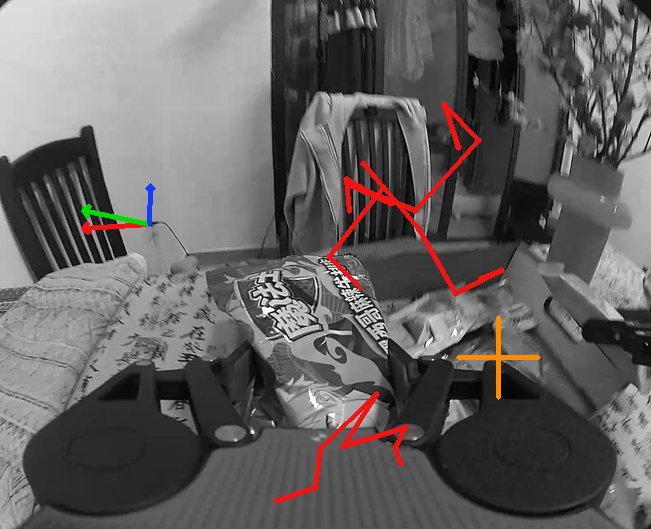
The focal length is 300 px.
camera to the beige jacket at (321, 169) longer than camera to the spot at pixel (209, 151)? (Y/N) N
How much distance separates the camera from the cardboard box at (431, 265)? 30.2 centimeters
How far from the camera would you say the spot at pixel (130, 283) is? 34.5 centimeters
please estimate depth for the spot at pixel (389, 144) 100.2 centimeters
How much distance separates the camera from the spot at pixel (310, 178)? 95.1 centimeters
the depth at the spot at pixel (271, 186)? 156.9 centimeters
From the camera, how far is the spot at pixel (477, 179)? 315.7 centimeters
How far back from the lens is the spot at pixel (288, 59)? 128.2 centimeters
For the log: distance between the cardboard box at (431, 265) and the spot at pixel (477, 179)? 351.2 centimeters
